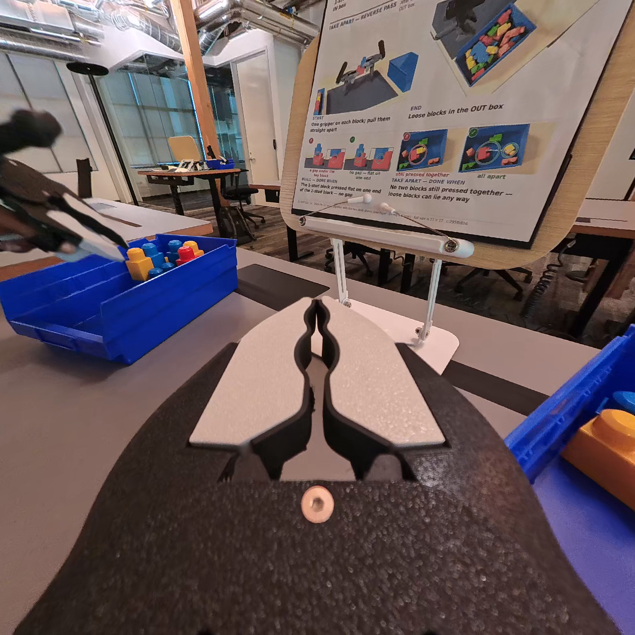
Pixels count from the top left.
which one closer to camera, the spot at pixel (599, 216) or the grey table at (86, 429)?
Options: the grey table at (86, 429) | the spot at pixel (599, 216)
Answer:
the grey table at (86, 429)
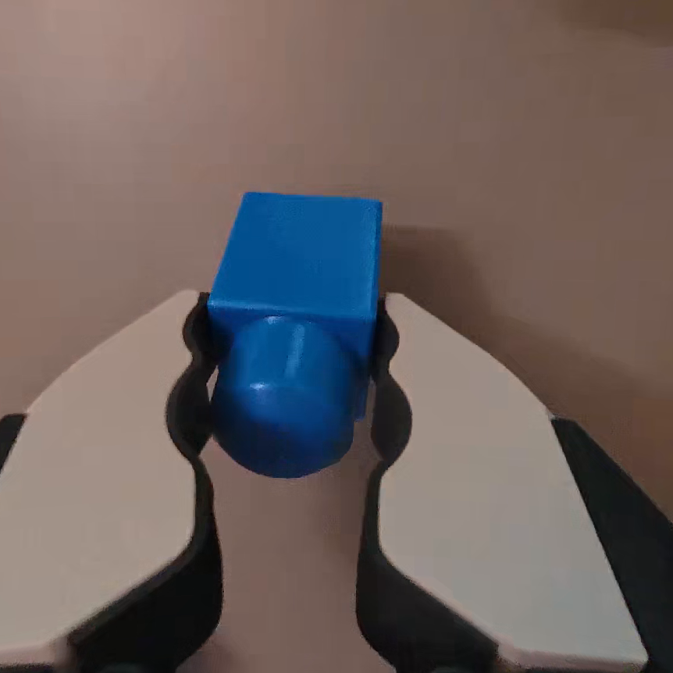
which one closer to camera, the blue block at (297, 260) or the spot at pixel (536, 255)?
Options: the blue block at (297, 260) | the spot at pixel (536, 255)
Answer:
the blue block at (297, 260)
